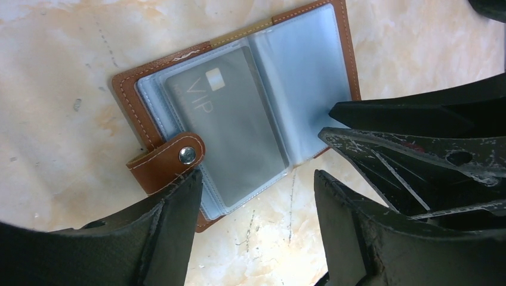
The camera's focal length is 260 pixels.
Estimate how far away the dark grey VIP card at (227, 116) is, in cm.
16.4
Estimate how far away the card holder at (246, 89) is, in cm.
17.2
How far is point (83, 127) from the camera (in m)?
0.125
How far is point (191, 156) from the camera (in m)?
0.138
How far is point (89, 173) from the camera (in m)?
0.129
